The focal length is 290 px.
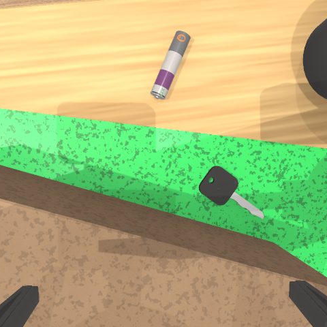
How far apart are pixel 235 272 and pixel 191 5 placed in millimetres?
170

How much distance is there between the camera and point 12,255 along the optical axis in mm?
119

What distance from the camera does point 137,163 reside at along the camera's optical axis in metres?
0.197

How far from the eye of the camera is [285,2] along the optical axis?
8.15 inches

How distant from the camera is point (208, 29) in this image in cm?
20.0

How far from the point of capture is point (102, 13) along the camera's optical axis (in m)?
0.189

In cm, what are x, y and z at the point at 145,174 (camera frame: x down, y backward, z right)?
(0.7, -19.9, -1.2)

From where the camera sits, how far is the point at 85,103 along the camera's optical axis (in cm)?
19.1

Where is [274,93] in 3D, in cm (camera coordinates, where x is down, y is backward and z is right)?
(-5.0, -21.1, 7.9)

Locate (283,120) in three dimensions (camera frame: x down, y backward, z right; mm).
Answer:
(-31, -213, 87)

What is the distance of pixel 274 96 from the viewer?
0.691 feet

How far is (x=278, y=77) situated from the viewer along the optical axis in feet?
0.689

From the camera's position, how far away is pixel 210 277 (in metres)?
0.133
